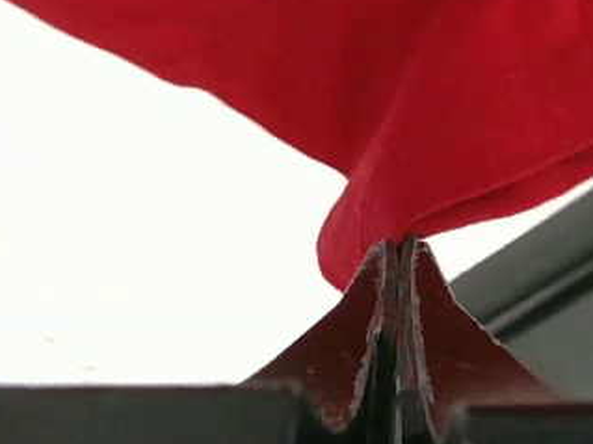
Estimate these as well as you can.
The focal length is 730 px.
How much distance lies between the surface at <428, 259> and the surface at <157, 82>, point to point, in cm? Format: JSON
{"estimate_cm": 17.0}
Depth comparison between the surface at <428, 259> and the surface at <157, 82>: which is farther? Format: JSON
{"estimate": "surface at <157, 82>"}
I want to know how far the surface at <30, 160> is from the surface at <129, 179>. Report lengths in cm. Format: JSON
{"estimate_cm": 4.1}
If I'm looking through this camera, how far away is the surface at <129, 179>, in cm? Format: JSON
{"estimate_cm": 29.5}
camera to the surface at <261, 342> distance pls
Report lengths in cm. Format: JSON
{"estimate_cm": 30.9}
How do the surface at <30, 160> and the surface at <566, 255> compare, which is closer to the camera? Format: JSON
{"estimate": "surface at <566, 255>"}
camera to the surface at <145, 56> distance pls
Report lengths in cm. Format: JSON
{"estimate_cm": 27.3}
